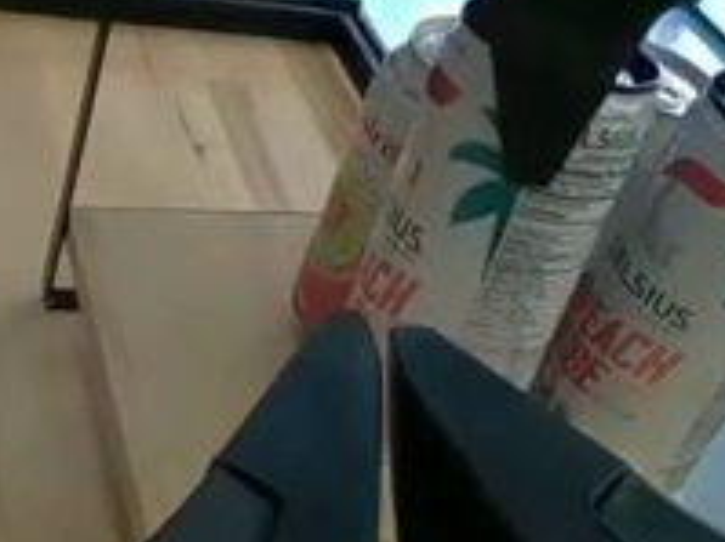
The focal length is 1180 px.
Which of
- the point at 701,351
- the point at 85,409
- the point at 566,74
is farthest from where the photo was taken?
the point at 85,409

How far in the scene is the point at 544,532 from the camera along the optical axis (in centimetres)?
6.9

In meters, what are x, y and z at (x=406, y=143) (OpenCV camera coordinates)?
(0.013, -0.038, 0.348)

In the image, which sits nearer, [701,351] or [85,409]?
[701,351]

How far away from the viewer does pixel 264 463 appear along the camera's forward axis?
2.97 inches

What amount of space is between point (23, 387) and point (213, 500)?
384 millimetres

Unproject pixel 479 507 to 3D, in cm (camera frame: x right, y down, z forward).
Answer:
(0.7, 1.4, 7.4)

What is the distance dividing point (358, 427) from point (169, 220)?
1.278 feet

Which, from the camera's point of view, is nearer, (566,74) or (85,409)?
(566,74)

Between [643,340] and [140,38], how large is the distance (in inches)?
15.35

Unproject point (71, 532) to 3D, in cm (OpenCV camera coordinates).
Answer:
(-9.7, 8.6, 39.5)

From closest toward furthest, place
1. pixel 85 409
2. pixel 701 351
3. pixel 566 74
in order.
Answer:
1. pixel 566 74
2. pixel 701 351
3. pixel 85 409

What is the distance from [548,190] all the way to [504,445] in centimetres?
23.5

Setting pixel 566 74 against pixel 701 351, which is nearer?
pixel 566 74

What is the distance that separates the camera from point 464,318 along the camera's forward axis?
340 mm

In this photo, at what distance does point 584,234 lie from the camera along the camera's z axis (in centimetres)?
32.3

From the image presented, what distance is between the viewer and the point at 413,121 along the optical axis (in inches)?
13.76

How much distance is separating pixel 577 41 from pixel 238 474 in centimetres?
21.0

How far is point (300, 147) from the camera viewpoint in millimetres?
615

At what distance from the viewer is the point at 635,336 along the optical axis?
353 millimetres

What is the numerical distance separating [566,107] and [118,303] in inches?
7.90

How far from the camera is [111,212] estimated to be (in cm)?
45.5

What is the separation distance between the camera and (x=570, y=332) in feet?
1.23
